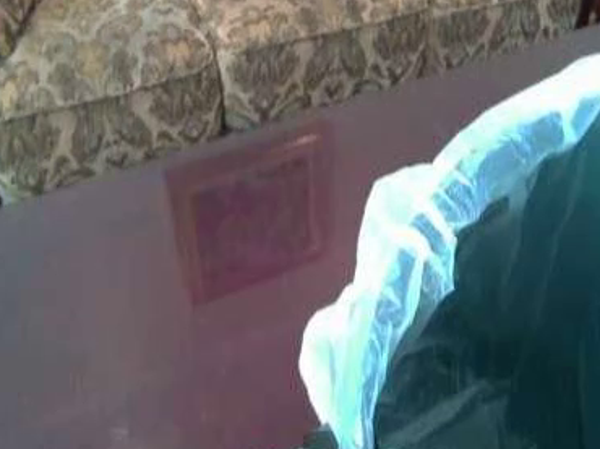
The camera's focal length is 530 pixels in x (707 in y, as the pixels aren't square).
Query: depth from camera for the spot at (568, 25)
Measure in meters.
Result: Approx. 1.525 m.
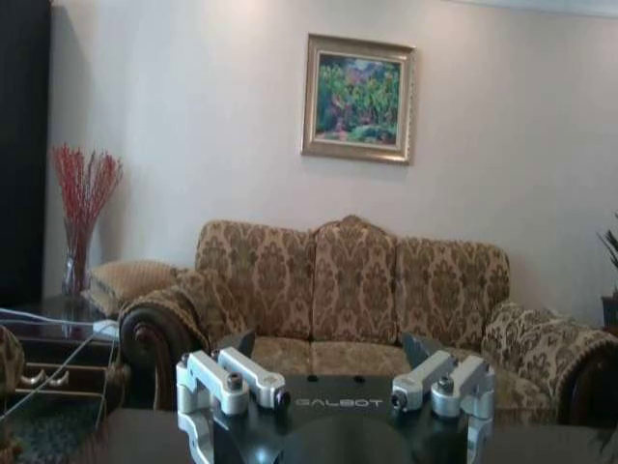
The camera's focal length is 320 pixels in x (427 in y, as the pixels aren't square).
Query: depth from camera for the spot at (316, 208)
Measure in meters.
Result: Approx. 2.281 m.
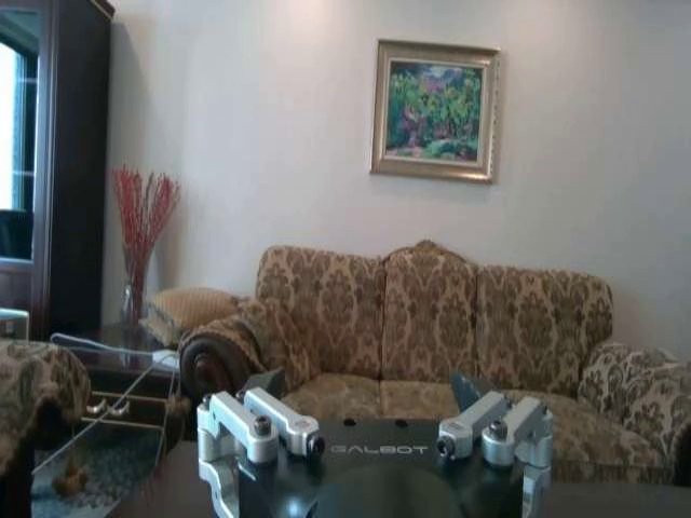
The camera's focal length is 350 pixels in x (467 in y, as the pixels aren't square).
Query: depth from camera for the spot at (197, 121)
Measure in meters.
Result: Approx. 2.344 m.
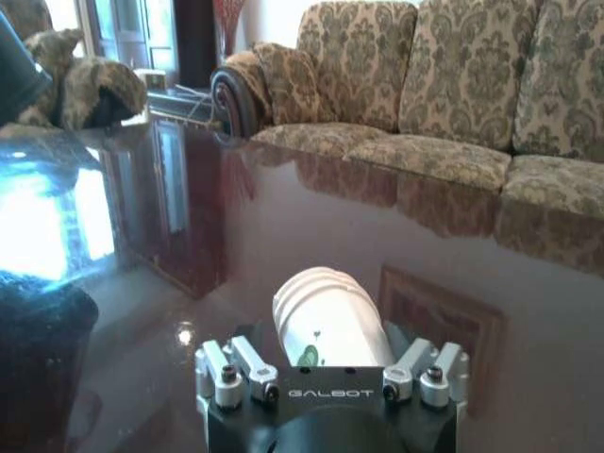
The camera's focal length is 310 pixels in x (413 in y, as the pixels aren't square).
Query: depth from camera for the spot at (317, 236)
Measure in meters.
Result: Approx. 0.448 m.
